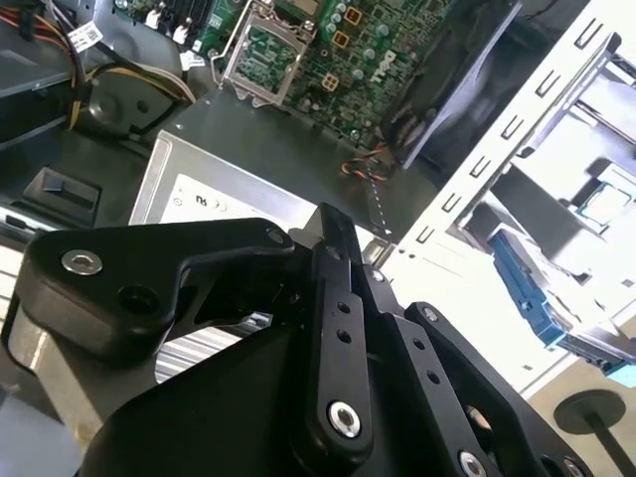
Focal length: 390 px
How far does point 151,177 lie from the point of view of this shot?
[A] 15.0 in
[B] 4.6 in
[C] 2.6 in
[D] 8.3 in
D
Camera-to-point 81,93 range?
[A] 21.0 in
[B] 6.0 in
[C] 11.3 in
[D] 3.2 in
C
camera to point 618,179 distance pls
[A] 6.7 in
[B] 14.2 in
[C] 30.1 in
B
Judging by depth only, is point 210,144 nearer to the viewer than point 566,159?
[A] Yes
[B] No
A
